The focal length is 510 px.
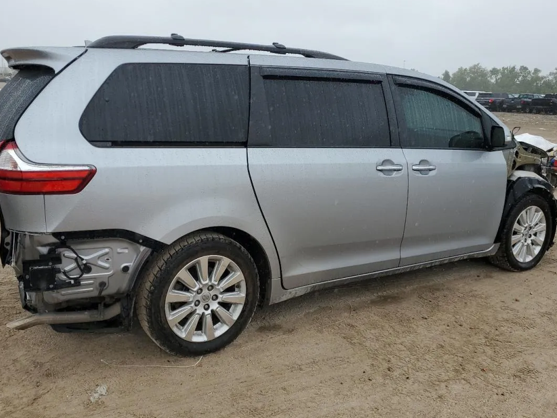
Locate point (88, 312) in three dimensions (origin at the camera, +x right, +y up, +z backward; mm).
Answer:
(-1061, -576, -2862)

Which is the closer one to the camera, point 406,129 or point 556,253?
point 406,129

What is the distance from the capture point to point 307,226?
3.34 m

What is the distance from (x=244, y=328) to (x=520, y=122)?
29.2 metres

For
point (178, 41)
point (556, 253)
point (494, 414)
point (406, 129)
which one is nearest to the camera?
point (494, 414)

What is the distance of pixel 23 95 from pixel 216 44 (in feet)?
4.00

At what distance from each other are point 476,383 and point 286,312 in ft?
4.58

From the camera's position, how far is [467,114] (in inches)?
167

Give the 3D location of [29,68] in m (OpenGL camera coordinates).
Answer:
(-1.48, 0.84, -3.01)

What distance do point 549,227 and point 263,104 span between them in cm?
325

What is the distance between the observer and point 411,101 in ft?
12.8

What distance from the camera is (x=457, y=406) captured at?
2.73m

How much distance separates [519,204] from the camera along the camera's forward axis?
452 centimetres

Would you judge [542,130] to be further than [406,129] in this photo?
Yes

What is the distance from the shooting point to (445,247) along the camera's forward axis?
4134 millimetres

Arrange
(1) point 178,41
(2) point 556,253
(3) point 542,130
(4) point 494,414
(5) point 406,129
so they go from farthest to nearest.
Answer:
1. (3) point 542,130
2. (2) point 556,253
3. (5) point 406,129
4. (1) point 178,41
5. (4) point 494,414

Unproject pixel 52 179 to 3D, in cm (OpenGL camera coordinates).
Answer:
(-112, 15, -252)

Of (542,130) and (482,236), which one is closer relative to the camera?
(482,236)

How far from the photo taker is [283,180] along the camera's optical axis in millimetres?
3193

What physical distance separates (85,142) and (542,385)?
286 cm

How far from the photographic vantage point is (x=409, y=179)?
3.71 m

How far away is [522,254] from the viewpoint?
475 cm

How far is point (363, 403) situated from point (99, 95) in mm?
2167
